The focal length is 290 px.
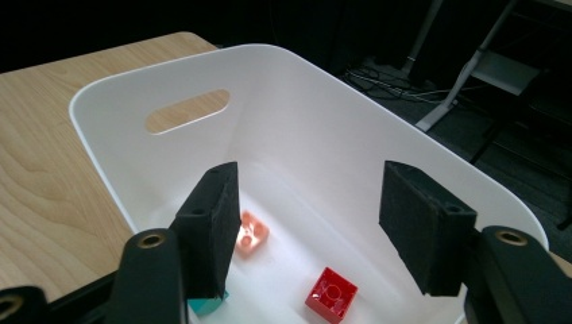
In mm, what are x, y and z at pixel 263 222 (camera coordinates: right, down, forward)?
(-22, 62, 303)

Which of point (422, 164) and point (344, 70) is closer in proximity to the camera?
point (422, 164)

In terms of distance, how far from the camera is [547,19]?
139.5 cm

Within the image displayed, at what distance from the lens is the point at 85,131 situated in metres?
0.177

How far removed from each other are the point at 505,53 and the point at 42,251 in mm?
1999

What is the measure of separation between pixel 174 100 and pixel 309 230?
7.03 inches

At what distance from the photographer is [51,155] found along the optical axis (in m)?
0.328

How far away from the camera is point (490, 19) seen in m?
1.537

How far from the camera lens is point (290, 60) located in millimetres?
262

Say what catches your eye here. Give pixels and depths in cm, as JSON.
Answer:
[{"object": "white tub", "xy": [283, 127], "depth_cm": 30.3}, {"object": "red brick", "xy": [331, 294], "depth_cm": 24.4}]

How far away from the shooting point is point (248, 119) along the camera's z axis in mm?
308

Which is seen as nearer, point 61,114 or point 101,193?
point 101,193

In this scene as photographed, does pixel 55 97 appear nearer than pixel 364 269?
No

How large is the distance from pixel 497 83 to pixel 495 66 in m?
0.085

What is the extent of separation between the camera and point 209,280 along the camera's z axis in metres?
0.070

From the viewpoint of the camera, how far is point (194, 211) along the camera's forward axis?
0.228 ft

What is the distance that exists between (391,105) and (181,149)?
1639mm

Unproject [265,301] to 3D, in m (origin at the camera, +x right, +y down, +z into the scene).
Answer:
(-0.017, 0.119, 0.250)
